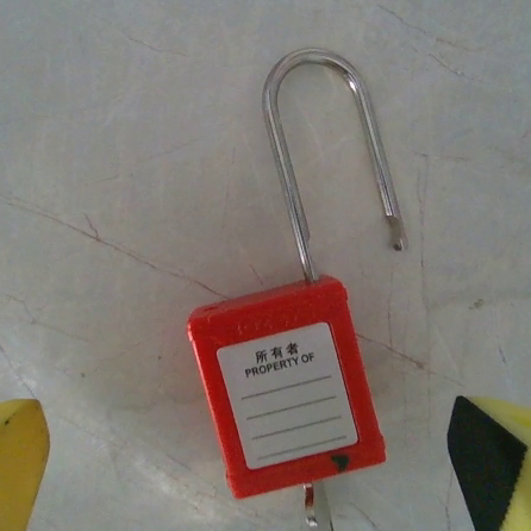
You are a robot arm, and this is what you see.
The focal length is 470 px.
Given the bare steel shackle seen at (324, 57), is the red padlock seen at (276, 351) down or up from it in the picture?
down

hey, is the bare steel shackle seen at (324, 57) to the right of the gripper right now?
yes

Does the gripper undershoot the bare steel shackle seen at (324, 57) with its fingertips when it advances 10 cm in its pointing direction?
no

